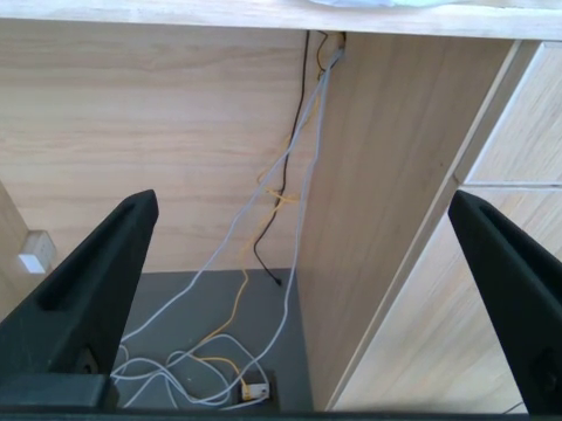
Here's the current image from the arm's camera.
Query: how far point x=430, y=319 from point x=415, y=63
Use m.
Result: Roughly 0.323 m in a straight line.
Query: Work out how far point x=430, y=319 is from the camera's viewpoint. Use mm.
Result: Roughly 515 mm from the viewpoint.
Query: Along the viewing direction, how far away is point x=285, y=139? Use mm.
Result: Roughly 845 mm.
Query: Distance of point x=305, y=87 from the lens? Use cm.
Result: Point x=305, y=87 sits about 74.8 cm away.
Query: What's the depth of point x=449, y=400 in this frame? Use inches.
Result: Point x=449, y=400 sits about 29.5 in away.
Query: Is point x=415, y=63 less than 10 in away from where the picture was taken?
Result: no
